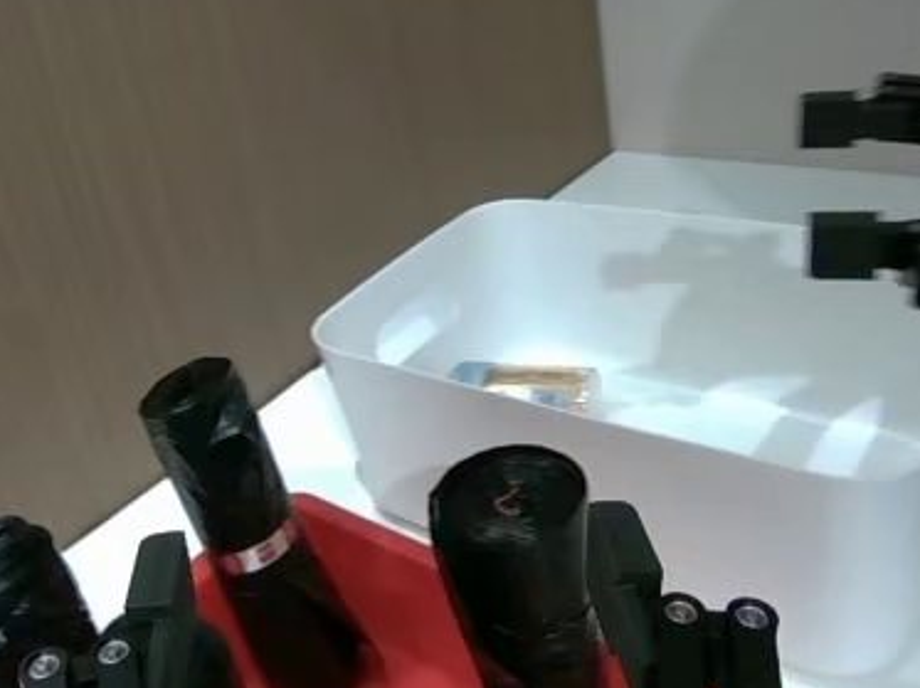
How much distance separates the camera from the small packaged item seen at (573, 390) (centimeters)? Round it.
About 55 cm
